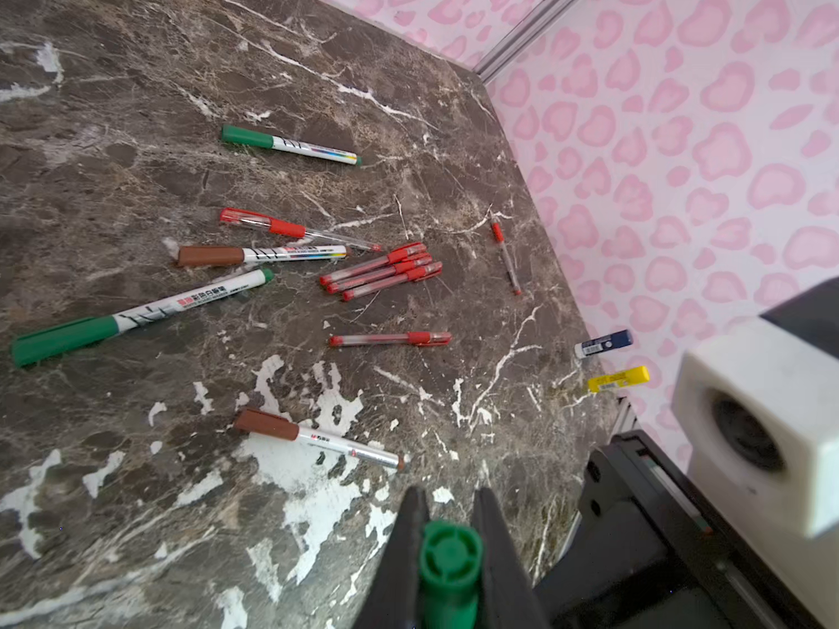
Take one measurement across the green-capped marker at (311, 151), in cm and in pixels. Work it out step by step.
Physical span ≈ 13.5 cm
Opposite edges: (221, 131), (361, 162)
Span in the image = √((361 - 221)² + (162 - 131)²) = 143 px
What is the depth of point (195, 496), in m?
0.22
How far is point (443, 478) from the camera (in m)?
0.36
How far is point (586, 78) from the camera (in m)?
0.72
